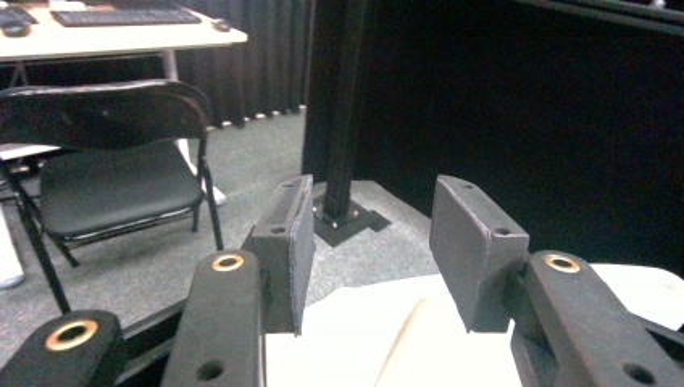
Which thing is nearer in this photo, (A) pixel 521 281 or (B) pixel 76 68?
(A) pixel 521 281

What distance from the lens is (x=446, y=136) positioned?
135.5 centimetres

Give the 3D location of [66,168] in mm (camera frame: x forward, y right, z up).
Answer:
(972, -770, 71)

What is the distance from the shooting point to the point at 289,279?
0.080m

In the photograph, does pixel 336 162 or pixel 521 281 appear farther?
pixel 336 162

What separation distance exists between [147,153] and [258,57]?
1238 mm

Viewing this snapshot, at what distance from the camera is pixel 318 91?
4.429ft

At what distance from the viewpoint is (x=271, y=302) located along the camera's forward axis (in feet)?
0.266

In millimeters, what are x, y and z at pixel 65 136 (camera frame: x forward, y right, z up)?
(700, -558, 116)

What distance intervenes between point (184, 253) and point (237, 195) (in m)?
0.412

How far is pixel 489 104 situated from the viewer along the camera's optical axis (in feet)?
3.877

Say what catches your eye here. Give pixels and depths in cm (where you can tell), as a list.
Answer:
- foot plate (341, 226): 158.0 cm
- keyboard (121, 16): 114.3 cm
- white lid (355, 339)
- black folding chair (113, 170): 99.7 cm

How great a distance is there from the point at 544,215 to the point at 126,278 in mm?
1454

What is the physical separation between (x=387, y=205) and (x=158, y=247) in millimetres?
1032

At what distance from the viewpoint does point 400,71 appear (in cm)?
141.4

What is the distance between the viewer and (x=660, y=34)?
0.818 meters

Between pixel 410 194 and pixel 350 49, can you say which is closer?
pixel 350 49

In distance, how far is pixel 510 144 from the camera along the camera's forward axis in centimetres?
117.5
